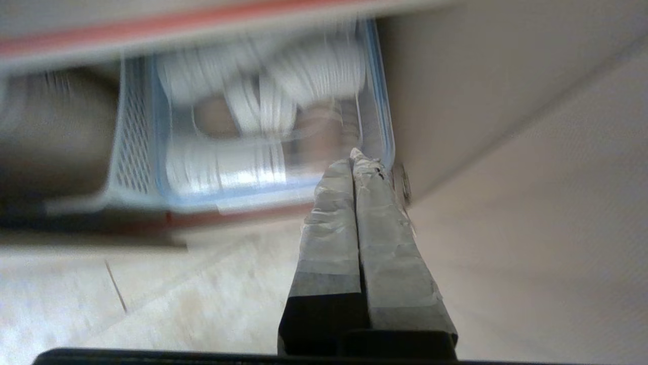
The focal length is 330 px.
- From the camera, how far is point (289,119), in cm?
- 46.1 cm
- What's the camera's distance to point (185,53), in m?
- 0.466 m
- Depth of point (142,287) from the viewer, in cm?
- 69.7 cm
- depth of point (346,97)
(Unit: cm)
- 49.4 cm
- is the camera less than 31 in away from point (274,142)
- yes
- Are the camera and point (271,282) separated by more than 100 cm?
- no
